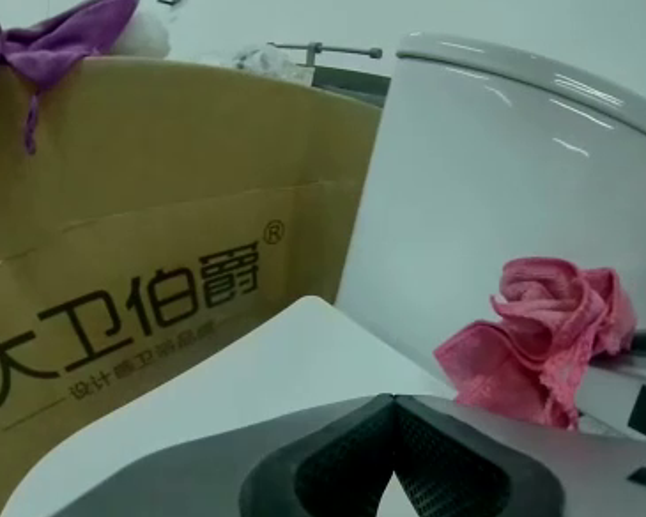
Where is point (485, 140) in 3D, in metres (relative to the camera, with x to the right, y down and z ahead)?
(0.123, -0.095, 0.173)

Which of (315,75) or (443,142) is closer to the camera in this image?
(443,142)

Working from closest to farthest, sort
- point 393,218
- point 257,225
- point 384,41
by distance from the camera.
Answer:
1. point 393,218
2. point 257,225
3. point 384,41

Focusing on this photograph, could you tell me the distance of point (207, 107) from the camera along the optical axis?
224 mm

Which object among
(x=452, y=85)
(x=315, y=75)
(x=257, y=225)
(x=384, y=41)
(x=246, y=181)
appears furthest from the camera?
(x=315, y=75)

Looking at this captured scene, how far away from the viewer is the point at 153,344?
291mm

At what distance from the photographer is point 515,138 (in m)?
0.156

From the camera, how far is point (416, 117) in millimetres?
210

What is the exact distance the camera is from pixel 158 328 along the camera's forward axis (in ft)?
0.956

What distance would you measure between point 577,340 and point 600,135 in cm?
15.4

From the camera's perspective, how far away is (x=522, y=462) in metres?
0.042

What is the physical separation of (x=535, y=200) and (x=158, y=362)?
424 millimetres

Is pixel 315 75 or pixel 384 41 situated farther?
pixel 315 75

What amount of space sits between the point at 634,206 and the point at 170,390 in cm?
38.8

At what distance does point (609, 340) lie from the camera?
0.066 meters

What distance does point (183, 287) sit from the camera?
30.0 centimetres

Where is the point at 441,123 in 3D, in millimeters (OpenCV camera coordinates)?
(95, -116, 195)

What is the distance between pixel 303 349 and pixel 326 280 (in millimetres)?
261

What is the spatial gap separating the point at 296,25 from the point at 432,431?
0.776m

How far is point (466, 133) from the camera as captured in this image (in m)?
0.183

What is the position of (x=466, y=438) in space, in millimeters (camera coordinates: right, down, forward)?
(38, 52, 60)

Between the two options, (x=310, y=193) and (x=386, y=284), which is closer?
(x=386, y=284)

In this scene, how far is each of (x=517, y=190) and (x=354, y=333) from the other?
200mm
